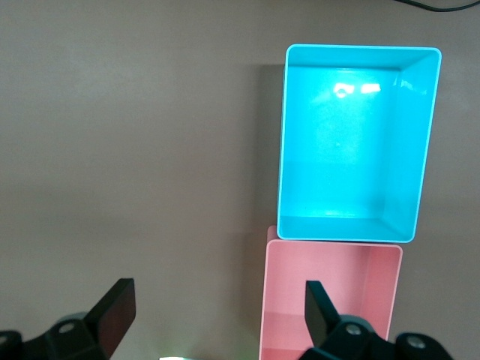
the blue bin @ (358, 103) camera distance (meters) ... 0.549
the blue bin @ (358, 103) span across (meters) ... 0.244
